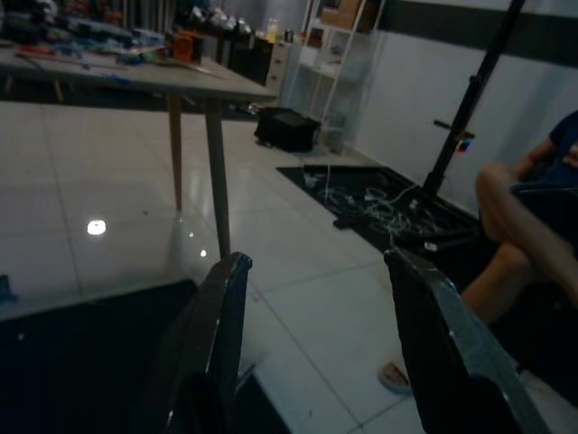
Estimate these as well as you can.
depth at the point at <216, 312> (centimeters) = 8
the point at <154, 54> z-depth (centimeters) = 104
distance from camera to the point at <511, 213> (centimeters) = 101
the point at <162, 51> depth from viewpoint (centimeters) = 107
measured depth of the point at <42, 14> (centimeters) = 101
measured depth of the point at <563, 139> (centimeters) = 132
